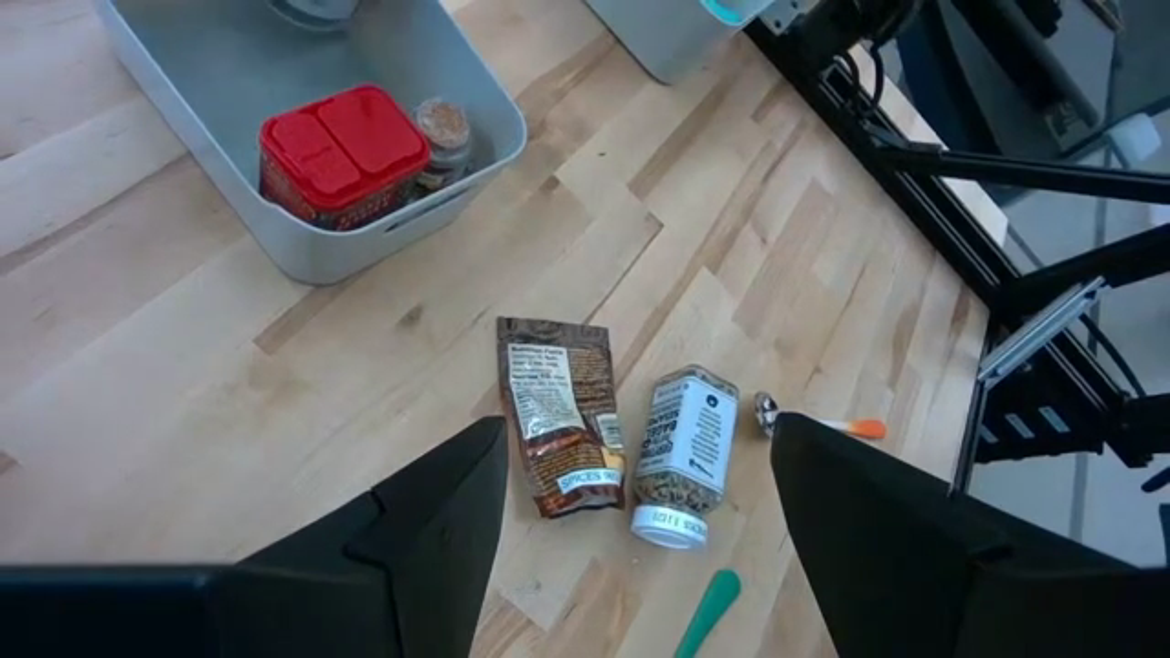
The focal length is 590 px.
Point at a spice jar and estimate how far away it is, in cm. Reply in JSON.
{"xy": [680, 476], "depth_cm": 34.6}
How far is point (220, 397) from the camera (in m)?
0.28
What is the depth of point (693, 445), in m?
0.36
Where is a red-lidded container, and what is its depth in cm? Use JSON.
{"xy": [342, 147], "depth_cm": 26.1}
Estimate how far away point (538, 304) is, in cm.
38.6
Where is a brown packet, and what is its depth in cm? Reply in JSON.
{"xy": [554, 353], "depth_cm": 37.5}
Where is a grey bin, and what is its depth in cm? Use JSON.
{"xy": [225, 64], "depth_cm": 33.3}
